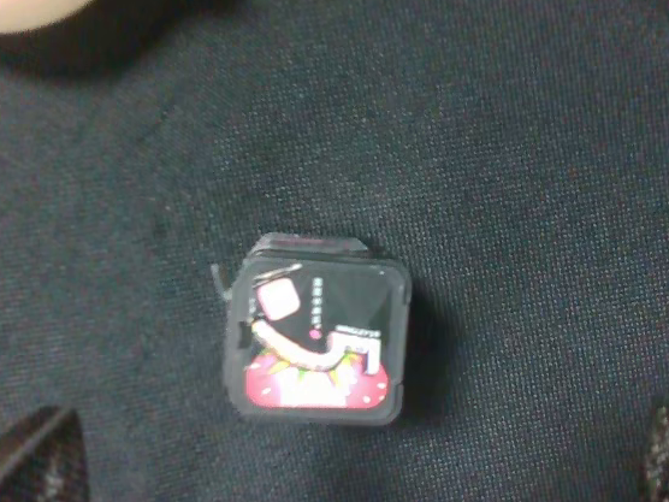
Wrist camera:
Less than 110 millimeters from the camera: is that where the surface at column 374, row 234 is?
Nope

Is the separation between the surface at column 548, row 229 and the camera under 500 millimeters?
Yep

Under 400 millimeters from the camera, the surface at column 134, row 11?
Yep

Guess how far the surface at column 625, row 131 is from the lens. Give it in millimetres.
256 millimeters

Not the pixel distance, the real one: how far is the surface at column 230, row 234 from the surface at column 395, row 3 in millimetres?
96 millimeters

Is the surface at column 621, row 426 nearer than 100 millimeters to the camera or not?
Nope

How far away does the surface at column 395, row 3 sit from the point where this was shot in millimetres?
249 millimeters

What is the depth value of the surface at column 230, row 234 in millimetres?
252 millimeters

